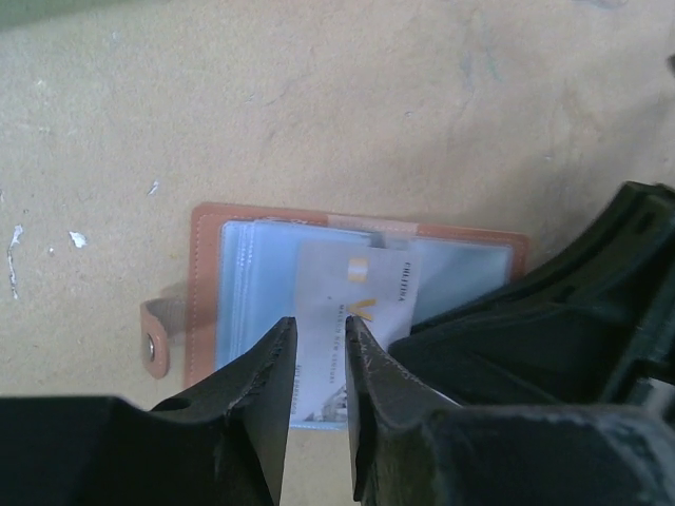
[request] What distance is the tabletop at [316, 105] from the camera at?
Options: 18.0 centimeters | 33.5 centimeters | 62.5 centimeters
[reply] 18.0 centimeters
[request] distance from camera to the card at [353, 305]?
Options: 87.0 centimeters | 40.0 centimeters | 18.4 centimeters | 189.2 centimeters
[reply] 18.4 centimeters
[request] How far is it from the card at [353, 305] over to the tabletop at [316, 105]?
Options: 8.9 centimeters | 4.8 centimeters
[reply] 8.9 centimeters
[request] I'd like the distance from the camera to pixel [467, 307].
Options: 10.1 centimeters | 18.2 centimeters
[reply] 18.2 centimeters
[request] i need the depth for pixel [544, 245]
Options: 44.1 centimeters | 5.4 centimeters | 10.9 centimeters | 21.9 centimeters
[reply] 21.9 centimeters
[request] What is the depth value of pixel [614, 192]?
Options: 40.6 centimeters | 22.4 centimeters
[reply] 22.4 centimeters
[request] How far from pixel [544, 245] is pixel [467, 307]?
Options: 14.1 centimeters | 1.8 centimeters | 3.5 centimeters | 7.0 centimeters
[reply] 7.0 centimeters
